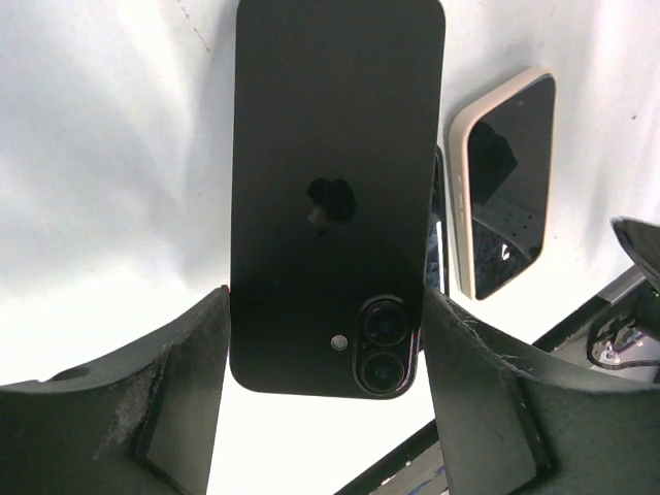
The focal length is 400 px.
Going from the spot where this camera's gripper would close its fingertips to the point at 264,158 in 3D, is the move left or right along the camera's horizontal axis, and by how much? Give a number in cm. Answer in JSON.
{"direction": "left", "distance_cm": 2.1}

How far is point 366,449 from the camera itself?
0.34 metres

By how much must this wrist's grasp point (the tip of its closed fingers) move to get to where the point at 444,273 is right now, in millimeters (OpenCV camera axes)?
(74, -3, 111)

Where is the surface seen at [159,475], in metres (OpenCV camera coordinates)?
(-0.036, 0.047, 0.082)

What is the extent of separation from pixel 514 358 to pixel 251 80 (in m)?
0.11

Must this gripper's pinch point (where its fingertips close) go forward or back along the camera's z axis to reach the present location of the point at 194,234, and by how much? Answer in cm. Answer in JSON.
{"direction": "forward", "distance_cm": 1.9}

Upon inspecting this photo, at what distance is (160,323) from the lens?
0.18 meters

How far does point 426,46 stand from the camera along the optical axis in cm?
12.8

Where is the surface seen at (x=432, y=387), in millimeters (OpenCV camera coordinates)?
(33, 45, 133)

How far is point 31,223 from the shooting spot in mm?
136

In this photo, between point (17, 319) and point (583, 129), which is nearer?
point (17, 319)

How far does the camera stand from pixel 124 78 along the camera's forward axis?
13.1cm

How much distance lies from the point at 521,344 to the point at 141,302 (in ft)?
0.48

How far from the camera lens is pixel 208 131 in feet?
0.50

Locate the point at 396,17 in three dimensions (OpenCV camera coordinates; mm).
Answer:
(20, -74, 126)

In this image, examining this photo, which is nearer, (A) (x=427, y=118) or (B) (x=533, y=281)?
(A) (x=427, y=118)

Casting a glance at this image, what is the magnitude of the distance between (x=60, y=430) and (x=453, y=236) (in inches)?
9.40

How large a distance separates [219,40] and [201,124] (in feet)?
0.10

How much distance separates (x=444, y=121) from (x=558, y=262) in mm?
219

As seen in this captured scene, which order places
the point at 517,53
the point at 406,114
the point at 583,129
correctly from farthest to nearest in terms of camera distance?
the point at 583,129 > the point at 517,53 > the point at 406,114

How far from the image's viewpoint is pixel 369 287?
141 mm

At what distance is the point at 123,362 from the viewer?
8.3 cm

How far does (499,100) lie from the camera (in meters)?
0.21

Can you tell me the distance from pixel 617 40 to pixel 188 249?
28.8 cm

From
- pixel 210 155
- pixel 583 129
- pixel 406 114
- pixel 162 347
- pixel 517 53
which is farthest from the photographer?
pixel 583 129

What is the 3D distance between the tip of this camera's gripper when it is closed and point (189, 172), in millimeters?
72

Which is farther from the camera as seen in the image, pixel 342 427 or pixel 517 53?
pixel 342 427
